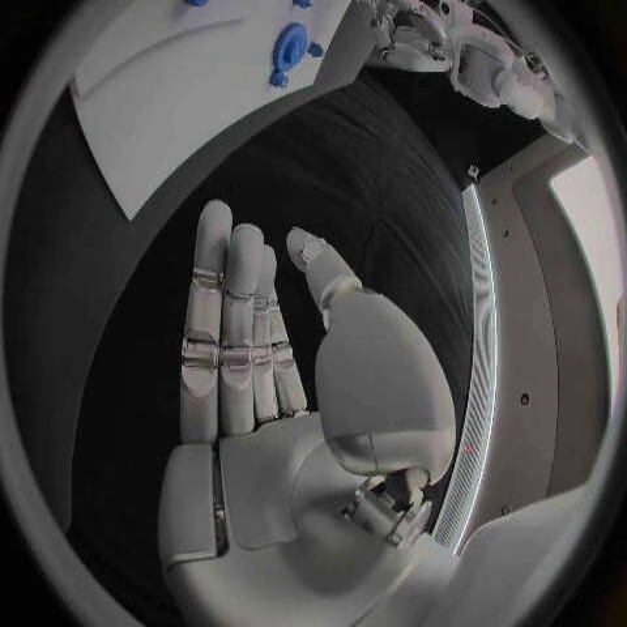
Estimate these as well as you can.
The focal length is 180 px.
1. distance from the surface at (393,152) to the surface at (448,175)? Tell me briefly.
Somewhere around 1.32m.
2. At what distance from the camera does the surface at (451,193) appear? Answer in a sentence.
Its depth is about 1.45m.
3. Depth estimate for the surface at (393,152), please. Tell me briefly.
Roughly 1.04m from the viewpoint.
